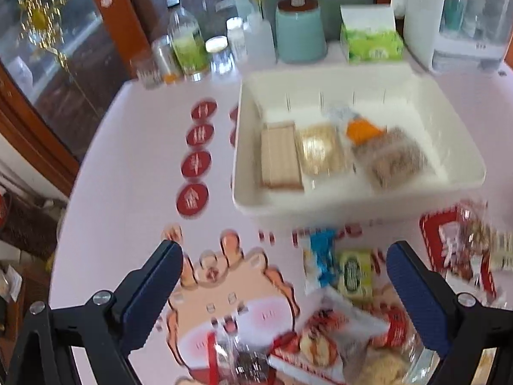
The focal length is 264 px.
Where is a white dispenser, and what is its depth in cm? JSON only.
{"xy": [456, 10], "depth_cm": 37.5}
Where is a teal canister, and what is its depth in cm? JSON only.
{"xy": [300, 29], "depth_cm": 48.6}
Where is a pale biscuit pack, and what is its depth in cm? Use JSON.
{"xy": [320, 151], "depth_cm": 37.9}
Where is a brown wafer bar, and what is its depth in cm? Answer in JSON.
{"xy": [281, 157], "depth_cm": 39.5}
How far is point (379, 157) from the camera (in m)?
0.34
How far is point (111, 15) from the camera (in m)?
0.46
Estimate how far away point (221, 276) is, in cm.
31.8
